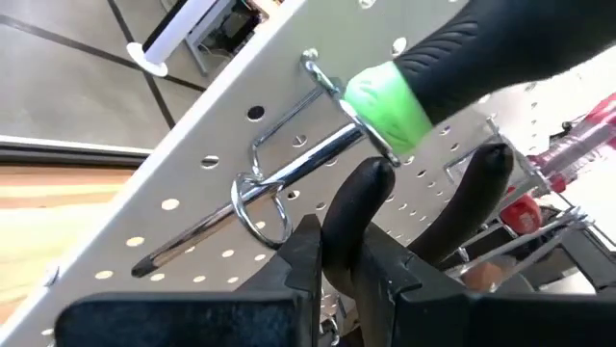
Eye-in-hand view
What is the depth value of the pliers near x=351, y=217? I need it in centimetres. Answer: Around 9.3 cm.
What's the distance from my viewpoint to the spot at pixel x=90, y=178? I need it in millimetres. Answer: 413 mm, roughly.
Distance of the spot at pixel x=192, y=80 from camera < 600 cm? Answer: yes
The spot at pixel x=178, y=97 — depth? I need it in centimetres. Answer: 228.2 cm from the camera.
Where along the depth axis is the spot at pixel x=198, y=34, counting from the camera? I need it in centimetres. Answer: Depth: 276.0 cm.
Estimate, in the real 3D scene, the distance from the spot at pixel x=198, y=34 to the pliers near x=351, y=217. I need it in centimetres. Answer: I get 312.2 cm.
